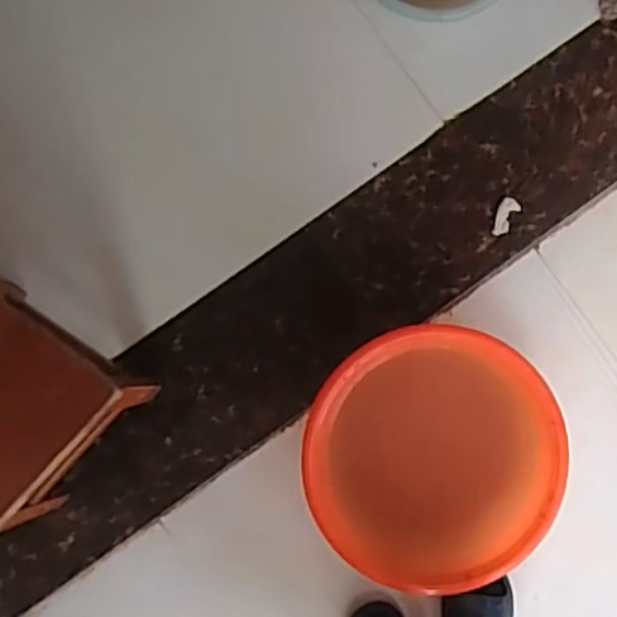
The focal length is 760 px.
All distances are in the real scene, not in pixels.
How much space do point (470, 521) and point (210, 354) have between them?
0.523 m

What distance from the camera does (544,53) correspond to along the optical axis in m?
1.327

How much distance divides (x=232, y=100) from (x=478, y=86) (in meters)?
0.445

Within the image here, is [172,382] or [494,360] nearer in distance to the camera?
[494,360]

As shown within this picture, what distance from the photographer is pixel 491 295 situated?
4.414 feet

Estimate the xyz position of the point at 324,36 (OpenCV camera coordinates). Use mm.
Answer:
(35, -479, 1353)

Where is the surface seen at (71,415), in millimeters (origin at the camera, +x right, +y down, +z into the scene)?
(-299, 140, 1072)

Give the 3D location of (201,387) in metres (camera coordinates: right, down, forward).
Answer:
(-0.171, 0.135, 1.352)

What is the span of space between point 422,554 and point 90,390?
0.550 meters

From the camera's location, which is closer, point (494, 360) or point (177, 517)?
point (494, 360)

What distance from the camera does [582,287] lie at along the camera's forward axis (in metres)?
1.324

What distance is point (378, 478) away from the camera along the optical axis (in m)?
1.200

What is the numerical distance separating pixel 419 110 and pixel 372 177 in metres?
0.147

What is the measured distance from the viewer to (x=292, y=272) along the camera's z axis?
1.354 meters

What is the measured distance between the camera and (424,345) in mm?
1205

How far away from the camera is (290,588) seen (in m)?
1.342

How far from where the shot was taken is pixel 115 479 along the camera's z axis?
4.451 feet

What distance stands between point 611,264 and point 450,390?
409mm

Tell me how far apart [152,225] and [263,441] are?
17.05 inches

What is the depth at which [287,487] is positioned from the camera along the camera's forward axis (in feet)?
4.430
